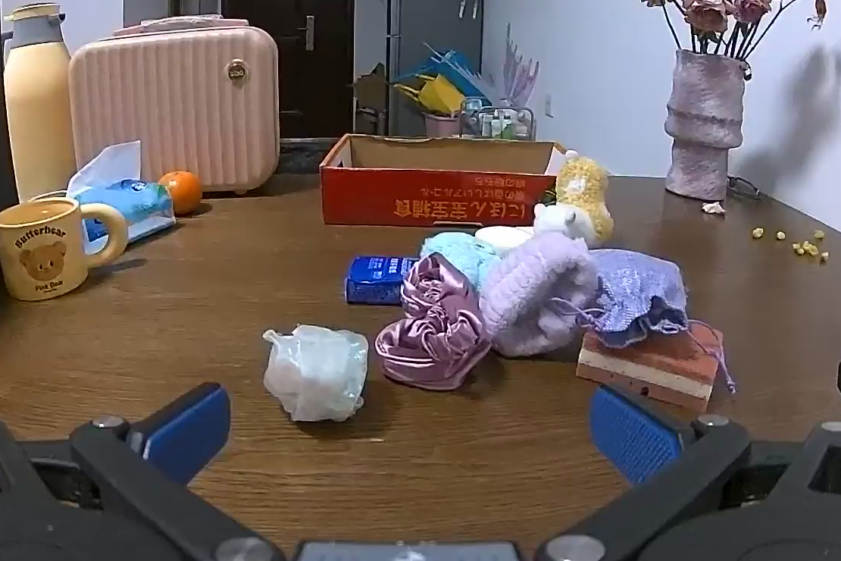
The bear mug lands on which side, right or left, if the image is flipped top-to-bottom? left
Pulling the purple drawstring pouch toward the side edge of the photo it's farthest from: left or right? left
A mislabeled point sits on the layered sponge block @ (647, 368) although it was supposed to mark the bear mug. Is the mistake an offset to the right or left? right
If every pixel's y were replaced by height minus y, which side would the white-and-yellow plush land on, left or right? right
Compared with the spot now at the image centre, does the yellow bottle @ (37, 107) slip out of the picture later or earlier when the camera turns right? earlier
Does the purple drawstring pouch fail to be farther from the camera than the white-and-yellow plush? yes
